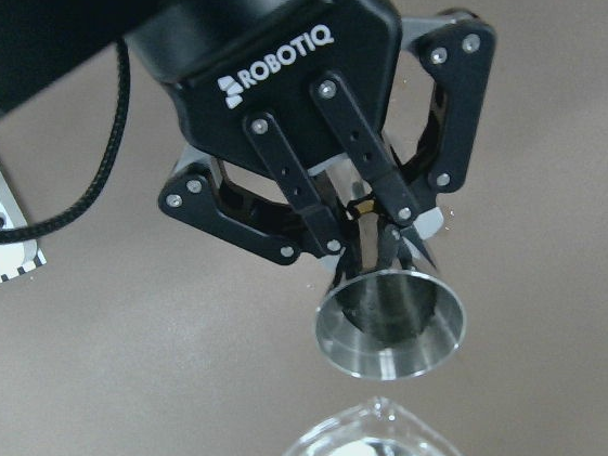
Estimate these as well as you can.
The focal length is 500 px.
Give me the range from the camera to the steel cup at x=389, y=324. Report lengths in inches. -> 6.8 inches or so.
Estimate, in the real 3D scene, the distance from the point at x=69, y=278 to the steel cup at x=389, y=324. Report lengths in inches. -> Around 13.6 inches.
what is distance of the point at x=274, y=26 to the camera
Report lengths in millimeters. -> Depth: 147 millimeters.
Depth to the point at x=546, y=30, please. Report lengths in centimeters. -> Maybe 31.1 centimeters.
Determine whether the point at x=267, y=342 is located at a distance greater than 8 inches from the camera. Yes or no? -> Yes
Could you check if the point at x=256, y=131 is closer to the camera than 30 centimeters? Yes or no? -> Yes
